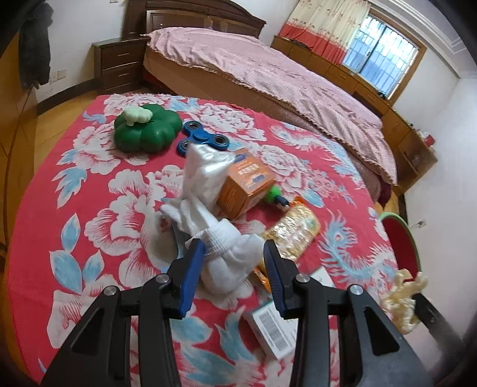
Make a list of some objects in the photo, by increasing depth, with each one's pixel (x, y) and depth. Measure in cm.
clear plastic bag: [206, 168]; 12.5 cm
orange cardboard box: [248, 180]; 15.8 cm
yellow snack package: [295, 231]; 17.1 cm
green pumpkin-shaped container: [153, 136]; 18.7 cm
blue fidget spinner: [196, 133]; 23.2 cm

